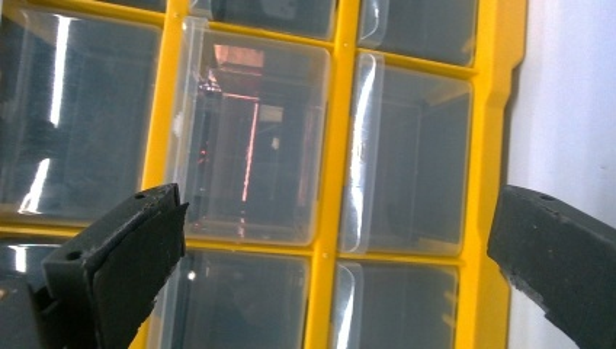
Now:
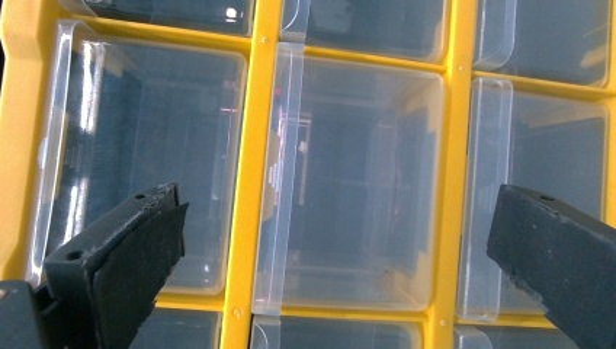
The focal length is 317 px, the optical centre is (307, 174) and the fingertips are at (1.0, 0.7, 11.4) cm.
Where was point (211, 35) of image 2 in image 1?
[131, 9]
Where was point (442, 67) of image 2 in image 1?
[331, 44]
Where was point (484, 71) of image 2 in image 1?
[366, 48]
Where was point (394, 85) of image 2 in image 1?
[290, 58]
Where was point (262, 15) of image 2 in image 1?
out of view
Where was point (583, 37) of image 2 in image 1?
[456, 26]
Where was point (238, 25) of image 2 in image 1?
[157, 1]
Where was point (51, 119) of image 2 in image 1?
out of view
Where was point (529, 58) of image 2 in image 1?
[408, 40]
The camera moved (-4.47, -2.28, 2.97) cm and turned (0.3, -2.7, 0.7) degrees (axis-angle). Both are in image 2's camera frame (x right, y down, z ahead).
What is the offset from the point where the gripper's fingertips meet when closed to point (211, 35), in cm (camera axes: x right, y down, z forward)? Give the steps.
Same point in image 1: (131, 9)
Lens distortion: small
Without the rotation = (131, 9) rotated by (-0.3, 2.7, -0.7) degrees = (149, 17)
Parallax in x = 149 − 211 = -62 px
Pixels from centre = 149 − 307 = -158 px
Depth = (focal length × move right − pixels from centre × move ahead) ÷ parallax = (317 × (-4.47) − (-158) × 2.97) ÷ (-62) = (-1416.99 − (-469.26)) ÷ (-62) = -947.73 ÷ (-62) = 15.3 cm
Right of the camera = (x − centre x) × depth ÷ focal length = (211 − 307) × 15.3 ÷ 317 = -4.6 cm
Down from the camera = (y − centre y) × depth ÷ focal length = (35 − 174) × 15.3 ÷ 317 = -6.7 cm
From the fingertips = (right, down, depth) − fingertips = (-4.6, -6.7, 15.3) − (1.0, 0.7, 11.4) = (-5.6, -7.4, 3.9) cm
Would closing now pinch that exact spot? no
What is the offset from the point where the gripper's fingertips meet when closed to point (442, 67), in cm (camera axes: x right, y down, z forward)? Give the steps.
Same point in image 1: (331, 44)
Lens distortion: small
Without the rotation = (331, 44) rotated by (-0.3, 2.7, -0.7) degrees = (344, 45)
Parallax in x = 344 − 442 = -98 px
Pixels from centre = 344 − 307 = 37 px
Depth = (focal length × move right − pixels from centre × move ahead) ÷ parallax = (317 × (-4.47) − 37 × 2.97) ÷ (-98) = (-1416.99 − 109.89) ÷ (-98) = -1526.88 ÷ (-98) = 15.6 cm
Right of the camera = (x − centre x) × depth ÷ focal length = (442 − 307) × 15.6 ÷ 317 = 6.6 cm
Down from the camera = (y − centre y) × depth ÷ focal length = (67 − 174) × 15.6 ÷ 317 = -5.3 cm
From the fingertips = (right, down, depth) − fingertips = (6.6, -5.3, 15.6) − (1.0, 0.7, 11.4) = (5.6, -6.0, 4.2) cm
Would closing now pinch that exact spot? no
